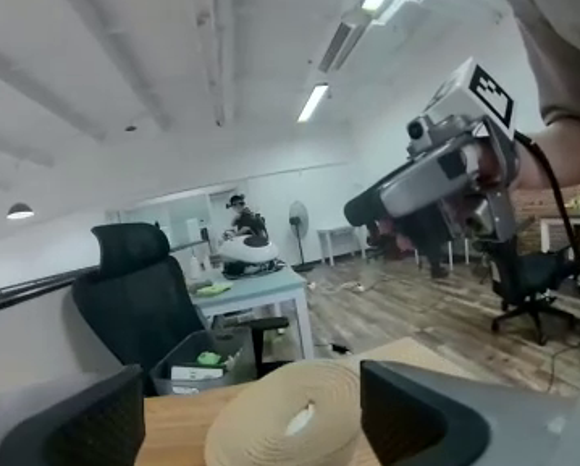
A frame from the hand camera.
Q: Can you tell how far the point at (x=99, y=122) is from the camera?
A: 379.6 centimeters
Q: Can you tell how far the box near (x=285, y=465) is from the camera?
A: 16.4 centimeters
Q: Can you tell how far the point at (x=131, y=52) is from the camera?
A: 248.9 centimeters
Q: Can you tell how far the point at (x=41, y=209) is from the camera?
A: 416.1 centimeters
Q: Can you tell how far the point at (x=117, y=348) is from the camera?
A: 55.1 centimeters
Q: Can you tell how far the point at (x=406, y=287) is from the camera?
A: 299.0 centimeters
